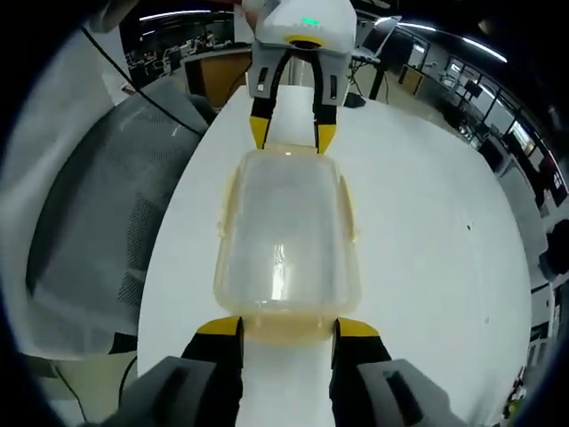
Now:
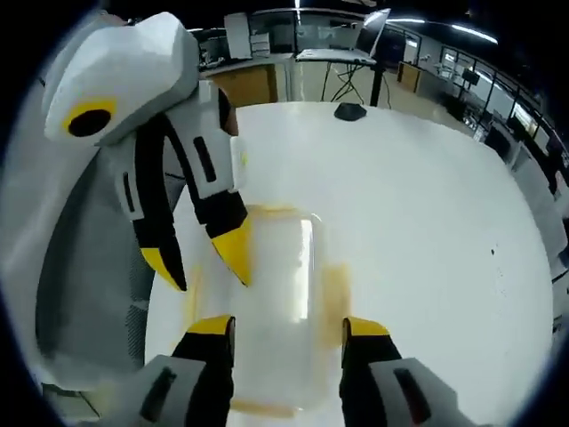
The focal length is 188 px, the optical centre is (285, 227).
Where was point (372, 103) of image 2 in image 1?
[370, 97]
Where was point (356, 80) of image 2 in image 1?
[359, 76]
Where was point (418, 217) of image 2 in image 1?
[404, 186]
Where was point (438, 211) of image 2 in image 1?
[422, 186]
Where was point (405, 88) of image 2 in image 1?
[405, 89]
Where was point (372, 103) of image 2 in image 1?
[371, 97]
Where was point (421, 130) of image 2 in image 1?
[413, 124]
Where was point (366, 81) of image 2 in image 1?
[368, 77]
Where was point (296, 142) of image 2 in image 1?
[304, 118]
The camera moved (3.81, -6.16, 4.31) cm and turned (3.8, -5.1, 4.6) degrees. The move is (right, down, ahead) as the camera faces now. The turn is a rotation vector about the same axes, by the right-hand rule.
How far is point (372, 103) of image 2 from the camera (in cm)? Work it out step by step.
In image 1: (371, 97)
Lens distortion: too large to triangulate
Depth ≈ 67.0 cm
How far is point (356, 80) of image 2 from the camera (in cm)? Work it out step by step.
In image 1: (359, 76)
Lens distortion: too large to triangulate
Depth ≈ 222.4 cm
